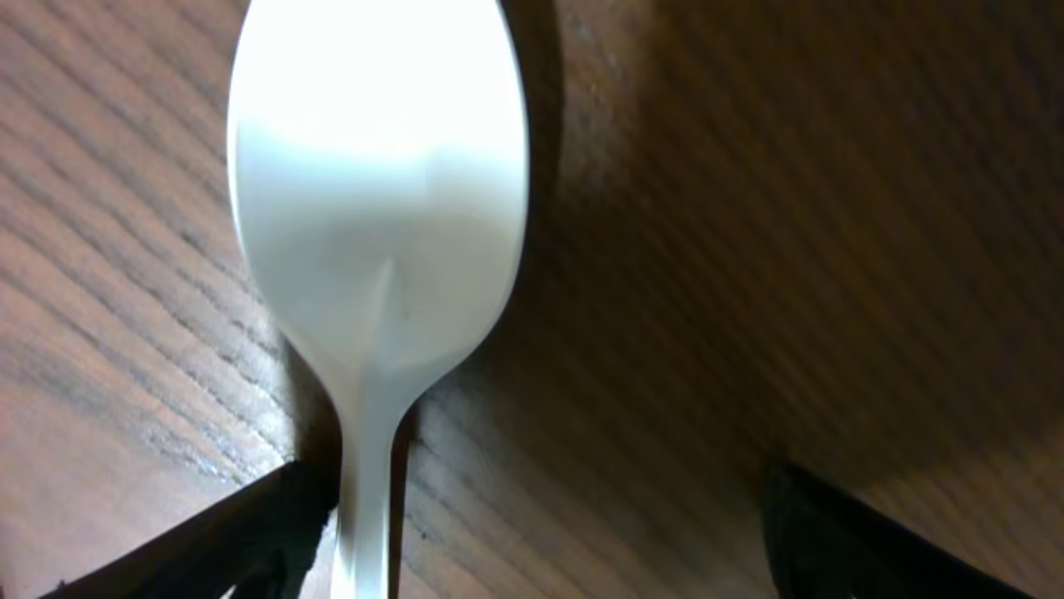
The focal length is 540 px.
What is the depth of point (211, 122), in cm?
7.7
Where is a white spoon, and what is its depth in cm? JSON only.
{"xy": [378, 130], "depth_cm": 6.9}
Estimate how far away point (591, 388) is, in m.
0.091
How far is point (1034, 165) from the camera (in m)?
0.079
